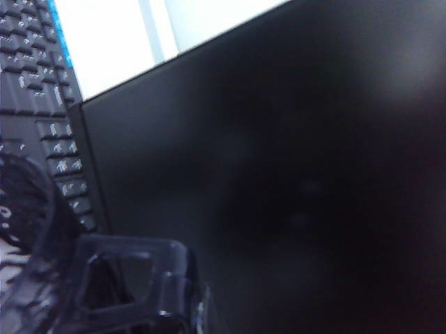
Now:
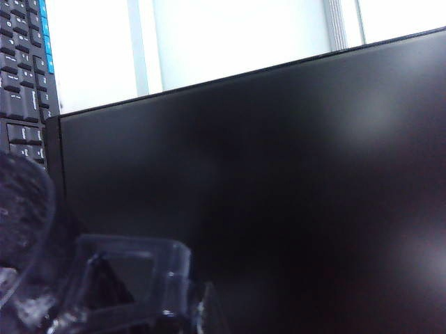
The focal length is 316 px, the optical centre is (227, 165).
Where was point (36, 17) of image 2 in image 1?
[47, 12]
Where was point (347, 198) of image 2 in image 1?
[395, 136]
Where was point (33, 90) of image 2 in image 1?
[55, 86]
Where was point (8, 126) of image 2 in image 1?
[36, 123]
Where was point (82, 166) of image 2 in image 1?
[110, 149]
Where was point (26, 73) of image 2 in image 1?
[46, 69]
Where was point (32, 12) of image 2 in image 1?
[42, 8]
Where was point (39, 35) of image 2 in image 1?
[52, 30]
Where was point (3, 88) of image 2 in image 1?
[27, 86]
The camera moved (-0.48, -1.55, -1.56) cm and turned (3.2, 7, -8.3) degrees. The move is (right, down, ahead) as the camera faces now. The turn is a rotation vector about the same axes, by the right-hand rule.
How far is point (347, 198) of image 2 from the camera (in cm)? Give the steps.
In image 1: (395, 136)
Lens distortion: small
With the camera's turn undone = (395, 136) rotated by (-3.2, -7, 8.3) degrees = (349, 175)
Parallax in y = 175 − 198 = -23 px
Pixels from centre = 175 − 165 = 10 px
Depth = (focal length × move down − pixels from centre × move ahead) ÷ parallax = (316 × (-1.55) − 10 × (-1.56)) ÷ (-23) = (-489.8 − (-15.6)) ÷ (-23) = -474.2 ÷ (-23) = 20.6 cm
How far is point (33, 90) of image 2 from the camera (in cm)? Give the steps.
In image 1: (55, 86)
Lens distortion: small
With the camera's turn undone = (55, 86) rotated by (-3.2, -7, 8.3) degrees = (18, 71)
Parallax in y = 71 − 90 = -19 px
Pixels from centre = 71 − 165 = -94 px
Depth = (focal length × move down − pixels from centre × move ahead) ÷ parallax = (316 × (-1.55) − (-94) × (-1.56)) ÷ (-19) = (-489.8 − 146.64) ÷ (-19) = -636.44 ÷ (-19) = 33.5 cm
